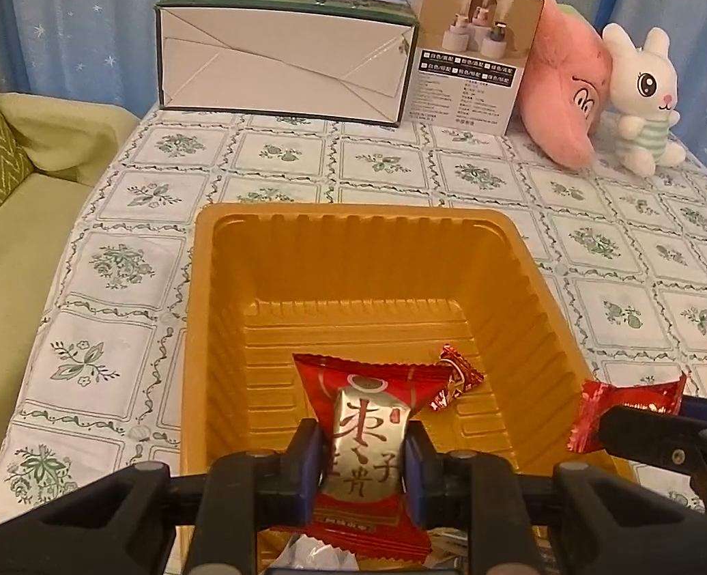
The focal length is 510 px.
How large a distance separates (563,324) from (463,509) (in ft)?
0.734

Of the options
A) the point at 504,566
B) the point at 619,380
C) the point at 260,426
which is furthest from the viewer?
the point at 619,380

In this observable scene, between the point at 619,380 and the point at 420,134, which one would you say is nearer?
the point at 619,380

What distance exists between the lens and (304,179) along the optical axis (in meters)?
0.461

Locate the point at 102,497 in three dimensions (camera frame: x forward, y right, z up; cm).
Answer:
(8.1, -4.7, -3.9)

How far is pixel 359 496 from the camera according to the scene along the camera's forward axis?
138mm

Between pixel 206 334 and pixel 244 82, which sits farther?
pixel 244 82

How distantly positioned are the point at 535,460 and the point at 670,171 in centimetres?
56.3

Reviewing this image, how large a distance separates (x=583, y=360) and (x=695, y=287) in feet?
0.899

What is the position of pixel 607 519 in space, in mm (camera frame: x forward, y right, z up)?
(70, 42, -38)

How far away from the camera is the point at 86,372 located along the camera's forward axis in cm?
29.0

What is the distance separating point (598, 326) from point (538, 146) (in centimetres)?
29.5

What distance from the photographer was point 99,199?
40.7 centimetres

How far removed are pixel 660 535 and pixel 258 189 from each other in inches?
16.58

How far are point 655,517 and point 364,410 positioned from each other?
0.290 feet

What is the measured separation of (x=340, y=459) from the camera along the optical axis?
0.138 m

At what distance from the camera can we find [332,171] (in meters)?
0.477

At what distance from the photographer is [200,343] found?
9.57 inches

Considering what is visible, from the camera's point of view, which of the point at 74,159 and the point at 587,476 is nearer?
the point at 587,476

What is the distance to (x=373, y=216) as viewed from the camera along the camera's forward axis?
1.091 ft

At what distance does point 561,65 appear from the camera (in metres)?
0.539

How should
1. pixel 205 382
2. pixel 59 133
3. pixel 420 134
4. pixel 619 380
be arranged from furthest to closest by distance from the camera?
pixel 59 133
pixel 420 134
pixel 619 380
pixel 205 382

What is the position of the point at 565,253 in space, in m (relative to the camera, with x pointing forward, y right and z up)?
(0.435, 0.192, 0.033)
